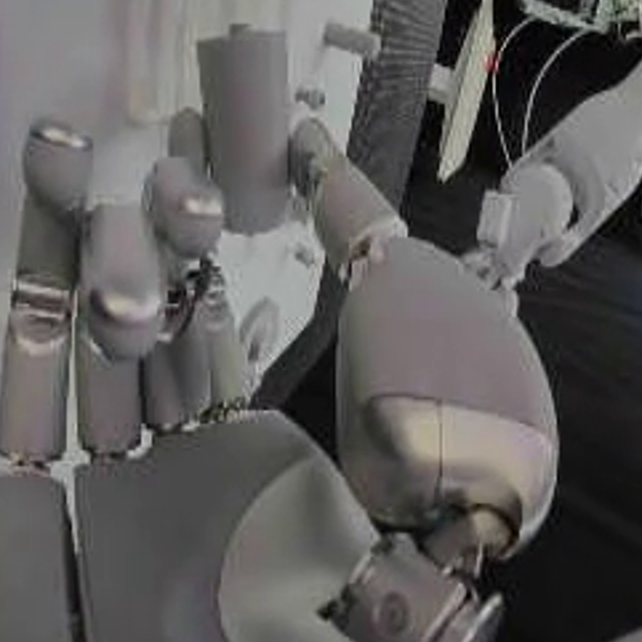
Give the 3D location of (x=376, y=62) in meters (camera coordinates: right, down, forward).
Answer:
(0.075, -0.240, 0.376)

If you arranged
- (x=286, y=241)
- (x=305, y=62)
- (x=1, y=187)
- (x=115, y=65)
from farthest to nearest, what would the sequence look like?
(x=286, y=241) > (x=305, y=62) > (x=115, y=65) > (x=1, y=187)

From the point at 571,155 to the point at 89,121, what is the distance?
18.39 inches

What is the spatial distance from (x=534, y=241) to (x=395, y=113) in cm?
26.5

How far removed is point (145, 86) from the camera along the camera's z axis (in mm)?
138

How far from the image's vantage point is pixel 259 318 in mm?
330

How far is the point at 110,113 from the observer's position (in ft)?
0.42

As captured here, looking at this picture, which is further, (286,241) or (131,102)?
(286,241)

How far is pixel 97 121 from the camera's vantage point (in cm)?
12.5

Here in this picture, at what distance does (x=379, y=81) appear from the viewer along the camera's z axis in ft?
1.33

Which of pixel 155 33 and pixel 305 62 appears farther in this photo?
pixel 305 62

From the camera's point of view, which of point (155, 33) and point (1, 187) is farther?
point (155, 33)

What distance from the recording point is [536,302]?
175.8 cm

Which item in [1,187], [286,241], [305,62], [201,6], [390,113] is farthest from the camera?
[390,113]

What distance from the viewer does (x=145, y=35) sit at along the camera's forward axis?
0.409 feet

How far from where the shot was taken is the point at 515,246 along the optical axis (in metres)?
0.39

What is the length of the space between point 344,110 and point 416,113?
366 millimetres

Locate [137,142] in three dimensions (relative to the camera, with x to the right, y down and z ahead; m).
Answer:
(-0.090, -0.068, 0.149)

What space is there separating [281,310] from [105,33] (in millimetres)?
301

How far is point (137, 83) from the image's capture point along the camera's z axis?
13.4 cm

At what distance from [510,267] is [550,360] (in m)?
1.36

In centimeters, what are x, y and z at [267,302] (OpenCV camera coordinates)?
(-5.1, -1.4, 34.3)

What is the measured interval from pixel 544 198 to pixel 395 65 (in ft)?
0.80
